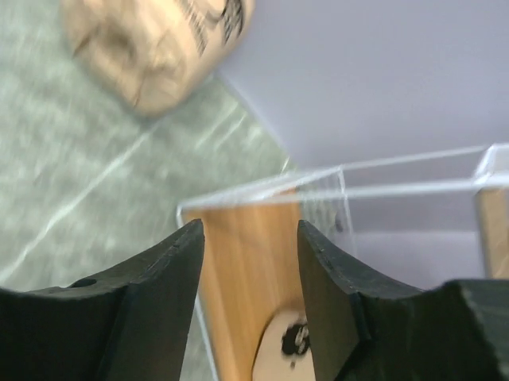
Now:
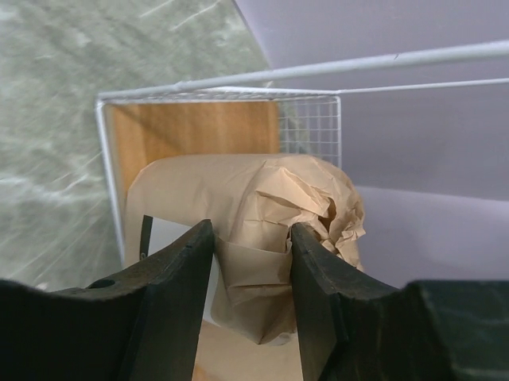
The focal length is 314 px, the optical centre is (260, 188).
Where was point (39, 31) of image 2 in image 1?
[143, 174]
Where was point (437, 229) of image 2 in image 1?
[444, 263]
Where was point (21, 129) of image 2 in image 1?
[137, 238]
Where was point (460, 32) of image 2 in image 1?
[420, 118]
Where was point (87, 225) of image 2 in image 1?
hidden
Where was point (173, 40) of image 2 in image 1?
[217, 154]
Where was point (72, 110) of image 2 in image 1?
[162, 219]
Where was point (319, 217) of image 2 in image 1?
hidden
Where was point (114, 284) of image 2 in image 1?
on the gripper
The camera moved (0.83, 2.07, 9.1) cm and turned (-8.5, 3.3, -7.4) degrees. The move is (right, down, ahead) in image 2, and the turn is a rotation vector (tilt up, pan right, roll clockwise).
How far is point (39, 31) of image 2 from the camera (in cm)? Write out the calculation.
Match in image 1: (143, 174)
Lens distortion: small
Without the rotation = (143, 174) rotated by (8.5, -3.3, 7.4) degrees = (125, 109)
Shift in x = 125 - 39 = 86 px
Pixels from centre = 125 - 260 = -135 px
Depth = (focal length · move right - pixels from centre · move ahead) / shift = (314 · 0.83 - (-135) · 9.1) / 86 = (260.62 - (-1228.5)) / 86 = 1489.12 / 86 = 17.3 cm
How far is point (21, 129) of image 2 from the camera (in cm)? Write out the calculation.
Match in image 1: (137, 238)
Lens distortion: small
Without the rotation = (137, 238) rotated by (8.5, -3.3, 7.4) degrees = (114, 174)
Shift in x = 114 - 21 = 93 px
Pixels from centre = 114 - 260 = -146 px
Depth = (focal length · move right - pixels from centre · move ahead) / shift = (314 · 0.83 - (-146) · 9.1) / 93 = (260.62 - (-1328.6)) / 93 = 1589.22 / 93 = 17.1 cm
